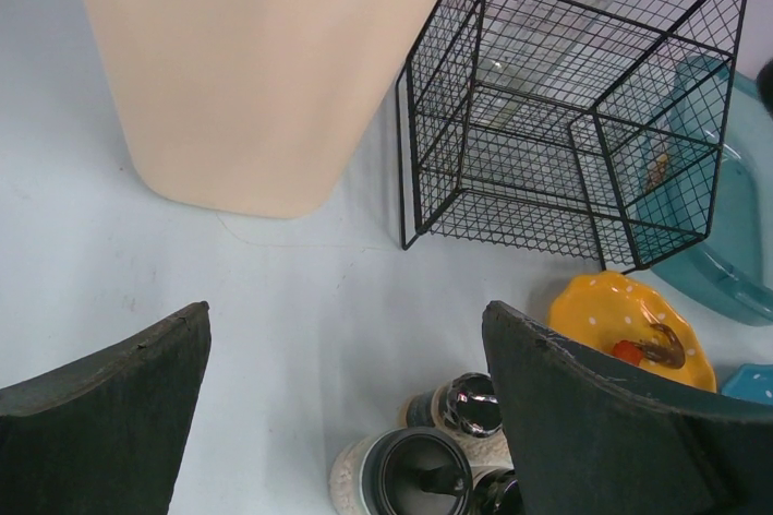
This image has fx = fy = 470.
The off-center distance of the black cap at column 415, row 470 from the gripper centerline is 39 millimeters to the right.
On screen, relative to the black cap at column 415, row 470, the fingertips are higher.
